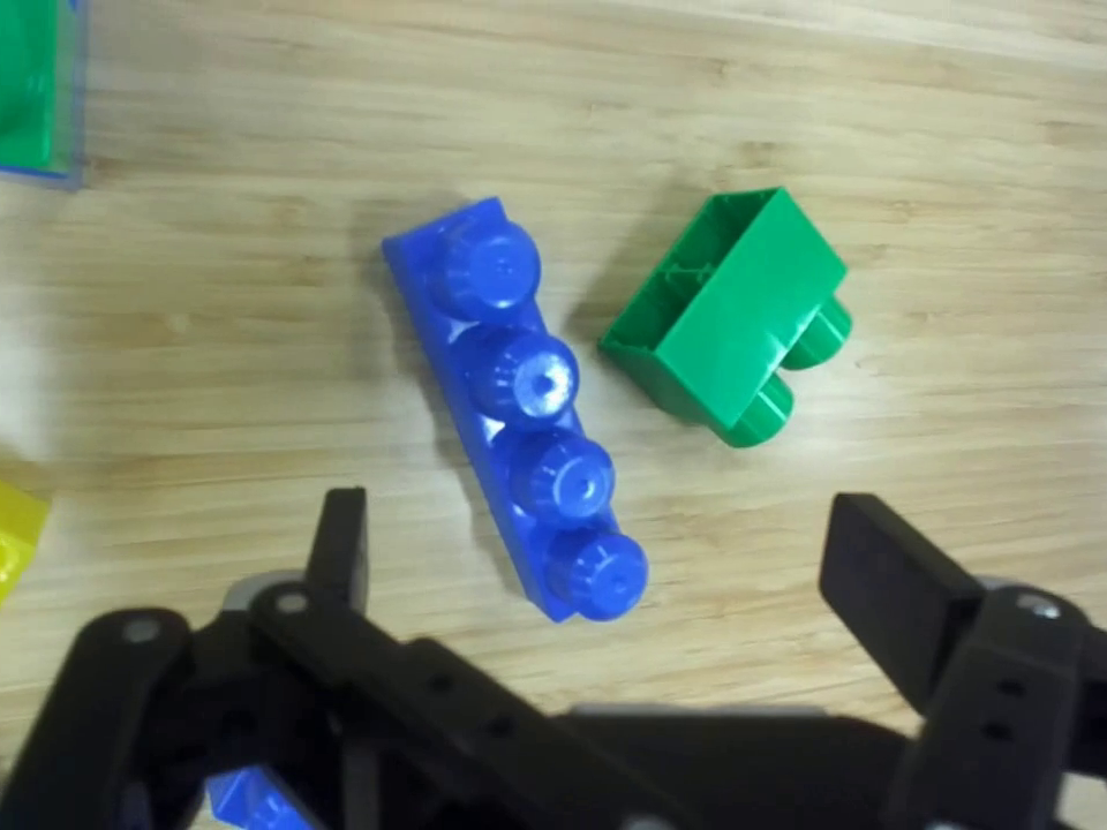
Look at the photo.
In real life, the long flat blue brick located at (529, 427) is about 12.5 centimeters long.
The actual distance between the lone green brick located at (739, 312) and the long flat blue brick located at (529, 427) is close to 7.8 centimeters.
The long flat blue brick located at (529, 427) lies at roughly 22.8 centimeters from the camera.
